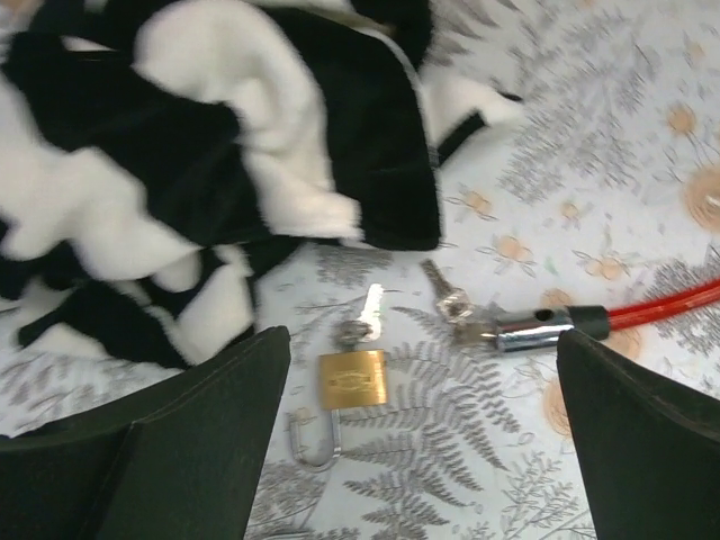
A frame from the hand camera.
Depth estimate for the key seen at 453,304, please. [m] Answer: 0.287 m.
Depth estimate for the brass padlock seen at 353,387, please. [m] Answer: 0.271 m.
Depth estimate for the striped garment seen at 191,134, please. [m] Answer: 0.216 m.
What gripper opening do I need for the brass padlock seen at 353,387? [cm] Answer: 3.7 cm.
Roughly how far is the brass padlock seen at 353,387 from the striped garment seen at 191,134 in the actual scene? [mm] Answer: 152 mm.
